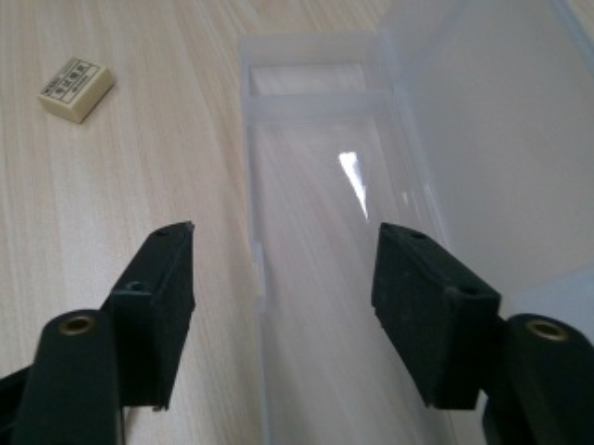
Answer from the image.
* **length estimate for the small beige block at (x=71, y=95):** 3.4 cm
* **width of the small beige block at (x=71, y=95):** 2.4 cm
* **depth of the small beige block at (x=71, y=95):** 20.0 cm
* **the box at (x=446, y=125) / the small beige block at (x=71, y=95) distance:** 17.3 cm
